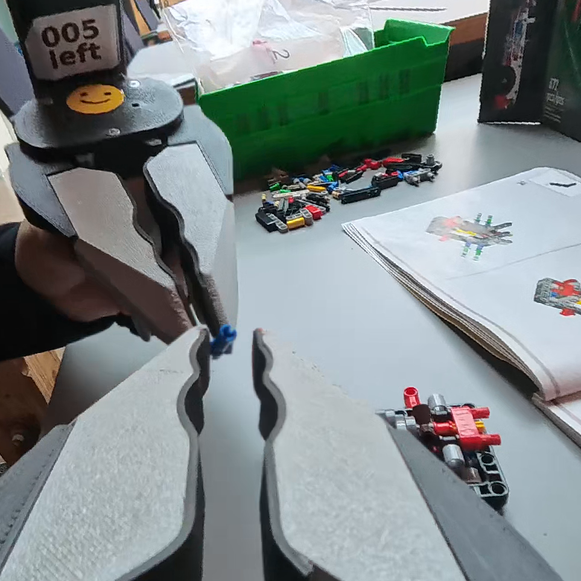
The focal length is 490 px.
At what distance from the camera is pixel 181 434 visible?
88 millimetres

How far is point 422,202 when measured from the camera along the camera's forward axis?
48.8cm

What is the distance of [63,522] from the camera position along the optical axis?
2.61 inches

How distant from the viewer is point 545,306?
1.021 ft

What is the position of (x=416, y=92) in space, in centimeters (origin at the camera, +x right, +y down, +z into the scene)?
(13.5, -21.3, 62.4)

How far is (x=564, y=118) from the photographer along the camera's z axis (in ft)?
1.866

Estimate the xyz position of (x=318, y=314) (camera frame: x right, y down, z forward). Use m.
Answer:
(0.018, 0.020, 0.354)

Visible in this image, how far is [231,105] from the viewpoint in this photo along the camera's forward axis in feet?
1.917

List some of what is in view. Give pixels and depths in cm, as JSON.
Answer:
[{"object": "green bin", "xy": [330, 102], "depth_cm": 60.7}, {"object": "pin", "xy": [222, 340], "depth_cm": 15.4}, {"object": "partly built lego assembly", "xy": [456, 434], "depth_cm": 21.4}]

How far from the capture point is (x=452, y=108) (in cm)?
73.2

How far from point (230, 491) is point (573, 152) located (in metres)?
0.472

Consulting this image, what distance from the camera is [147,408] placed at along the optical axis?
9.5 centimetres

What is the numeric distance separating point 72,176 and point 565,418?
0.244 m
